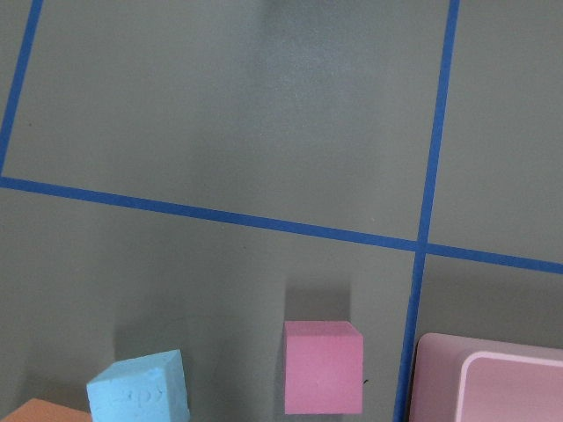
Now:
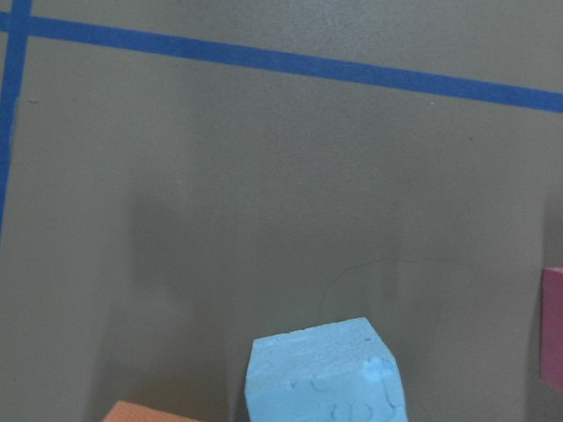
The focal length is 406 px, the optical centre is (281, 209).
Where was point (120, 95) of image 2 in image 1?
[47, 219]
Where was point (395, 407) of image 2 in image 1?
[161, 392]
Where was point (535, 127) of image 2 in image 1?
[280, 241]
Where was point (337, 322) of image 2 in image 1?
[164, 352]
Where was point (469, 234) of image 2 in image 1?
[242, 301]
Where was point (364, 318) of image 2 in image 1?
[178, 350]
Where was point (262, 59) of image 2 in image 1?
[128, 201]
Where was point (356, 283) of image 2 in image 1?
[176, 329]
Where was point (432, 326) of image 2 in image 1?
[220, 355]
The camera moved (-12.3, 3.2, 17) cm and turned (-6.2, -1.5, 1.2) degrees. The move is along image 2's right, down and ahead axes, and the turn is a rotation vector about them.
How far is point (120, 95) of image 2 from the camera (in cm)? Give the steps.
In image 1: (47, 219)
Lens distortion: small
With the camera's turn undone = (47, 219) rotated by (6.2, 1.5, -1.2) degrees = (60, 180)
Shift in y = 180 - 95 = 85 px
Pixels from centre = 180 - 209 = -29 px
Depth = (focal length * move down - pixels from centre * move ahead) / shift = (406 * 3.2 - (-29) * 17) / 85 = (1299.2 - (-493)) / 85 = 1792.2 / 85 = 21.1 cm
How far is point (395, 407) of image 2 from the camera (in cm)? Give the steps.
In image 1: (161, 392)
Lens distortion: small
With the camera's turn undone = (161, 392) rotated by (6.2, 1.5, -1.2) degrees = (180, 343)
Shift in x = 180 - 395 = -215 px
Pixels from centre = 180 - 281 = -101 px
Depth = (focal length * move right - pixels from centre * move ahead) / shift = (406 * (-12.3) - (-101) * 17) / (-215) = (-4993.8 - (-1717)) / (-215) = -3276.8 / (-215) = 15.2 cm
